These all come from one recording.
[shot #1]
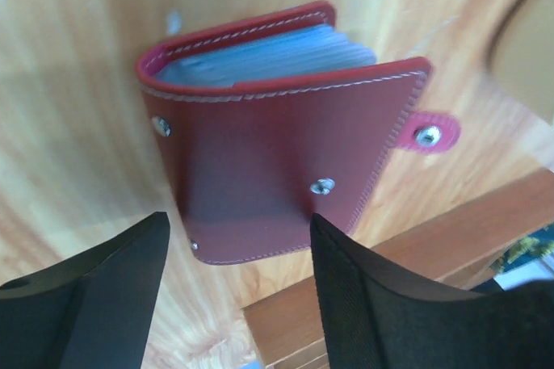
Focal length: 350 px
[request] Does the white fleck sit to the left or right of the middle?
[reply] left
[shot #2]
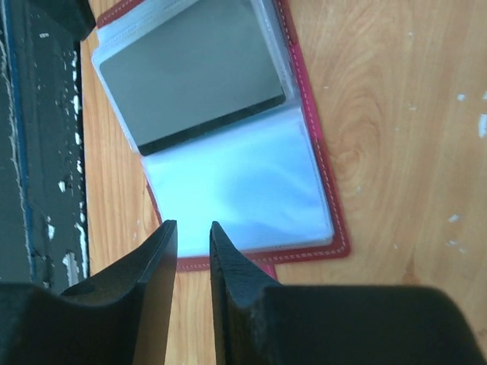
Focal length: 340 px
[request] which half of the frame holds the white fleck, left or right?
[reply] right
